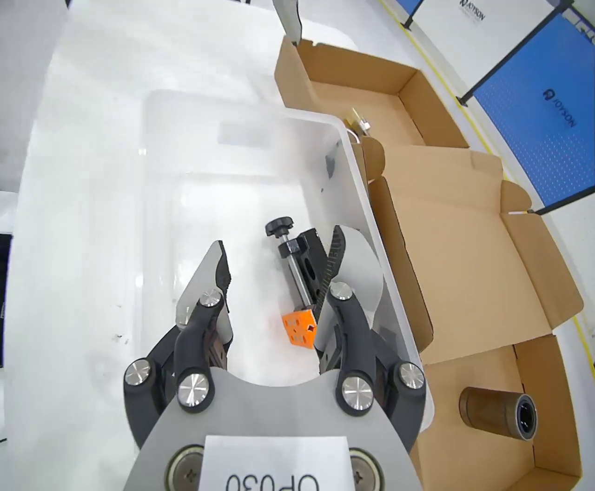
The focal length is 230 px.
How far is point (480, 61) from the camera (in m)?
1.88
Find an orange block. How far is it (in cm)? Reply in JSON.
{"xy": [300, 328], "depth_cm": 21.3}
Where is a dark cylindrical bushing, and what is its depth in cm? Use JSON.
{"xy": [498, 411], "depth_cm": 23.5}
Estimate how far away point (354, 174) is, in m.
0.22
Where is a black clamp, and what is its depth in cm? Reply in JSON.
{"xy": [309, 261], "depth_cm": 23.6}
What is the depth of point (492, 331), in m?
0.25
